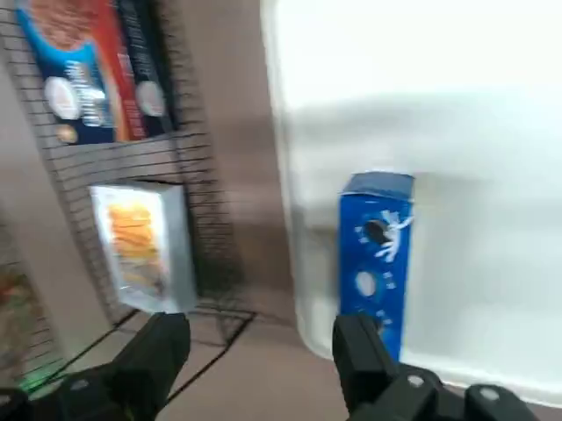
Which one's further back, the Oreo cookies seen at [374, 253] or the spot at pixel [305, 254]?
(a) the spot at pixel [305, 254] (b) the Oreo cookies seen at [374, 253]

(a)

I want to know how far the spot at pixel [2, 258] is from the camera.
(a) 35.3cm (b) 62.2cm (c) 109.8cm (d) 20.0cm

(b)

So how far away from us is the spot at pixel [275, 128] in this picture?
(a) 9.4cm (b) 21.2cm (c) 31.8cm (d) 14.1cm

(c)

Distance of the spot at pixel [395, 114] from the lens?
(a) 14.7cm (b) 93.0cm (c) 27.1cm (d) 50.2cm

(c)

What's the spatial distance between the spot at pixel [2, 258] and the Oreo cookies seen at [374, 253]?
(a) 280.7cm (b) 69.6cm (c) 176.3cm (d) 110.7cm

(b)

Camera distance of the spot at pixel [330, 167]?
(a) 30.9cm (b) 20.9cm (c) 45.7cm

(a)

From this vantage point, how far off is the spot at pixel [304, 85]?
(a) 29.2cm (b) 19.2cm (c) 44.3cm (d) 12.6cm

(a)

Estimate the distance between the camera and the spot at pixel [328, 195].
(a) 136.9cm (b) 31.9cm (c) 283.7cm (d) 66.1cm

(b)

